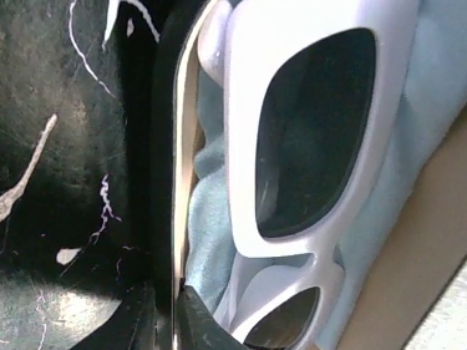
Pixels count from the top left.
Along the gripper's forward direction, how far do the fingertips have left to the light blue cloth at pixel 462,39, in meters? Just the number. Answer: 0.006
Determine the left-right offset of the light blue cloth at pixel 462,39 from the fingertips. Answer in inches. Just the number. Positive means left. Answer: -2.3
